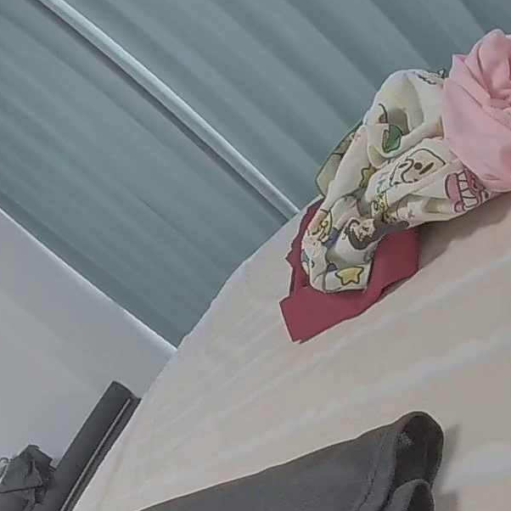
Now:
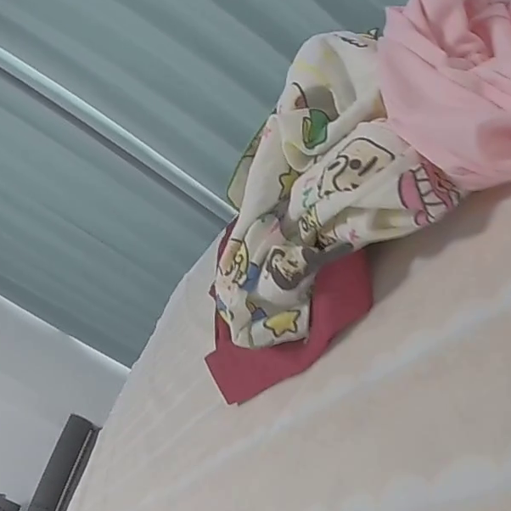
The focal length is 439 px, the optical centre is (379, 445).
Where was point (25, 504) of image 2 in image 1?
[57, 458]
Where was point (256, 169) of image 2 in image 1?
[345, 162]
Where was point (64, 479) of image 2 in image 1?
[98, 440]
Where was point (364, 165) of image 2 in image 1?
[424, 167]
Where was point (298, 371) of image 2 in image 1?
[354, 314]
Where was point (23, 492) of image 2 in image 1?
[56, 448]
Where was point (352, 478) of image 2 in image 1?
[391, 369]
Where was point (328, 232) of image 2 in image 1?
[392, 212]
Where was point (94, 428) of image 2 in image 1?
[134, 397]
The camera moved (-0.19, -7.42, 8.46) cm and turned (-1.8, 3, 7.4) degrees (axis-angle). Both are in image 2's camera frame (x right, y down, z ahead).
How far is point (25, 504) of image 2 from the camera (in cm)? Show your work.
Match in image 1: (57, 458)
Lens distortion: too large to triangulate
Depth: about 213.6 cm
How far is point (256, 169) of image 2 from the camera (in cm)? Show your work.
Match in image 1: (345, 162)
Lens distortion: too large to triangulate
Depth: about 23.9 cm
